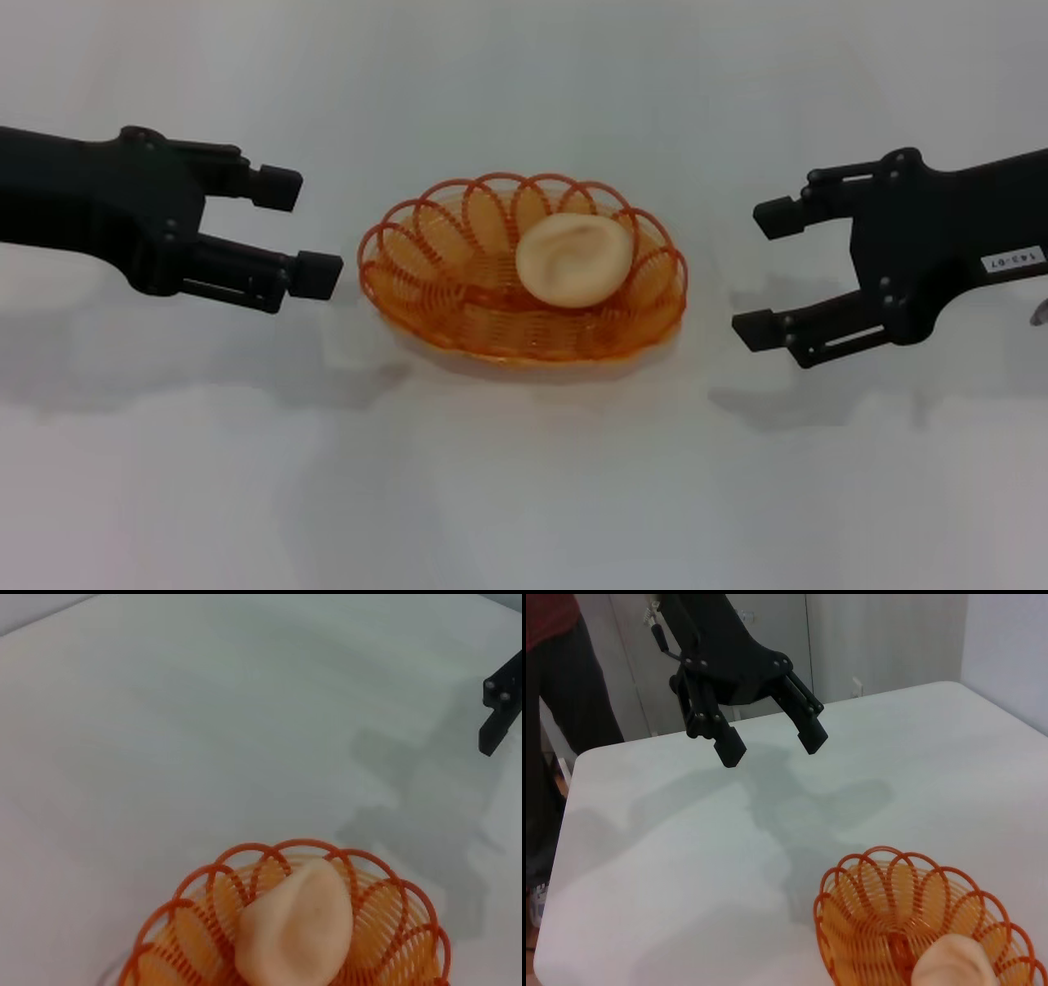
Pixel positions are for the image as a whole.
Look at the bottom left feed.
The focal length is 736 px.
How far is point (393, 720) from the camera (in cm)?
59.8
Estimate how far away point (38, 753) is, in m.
0.454
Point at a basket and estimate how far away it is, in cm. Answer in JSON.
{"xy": [397, 937], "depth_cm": 36.8}
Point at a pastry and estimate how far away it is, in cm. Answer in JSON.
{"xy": [295, 923], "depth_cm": 32.8}
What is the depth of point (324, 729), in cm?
56.0
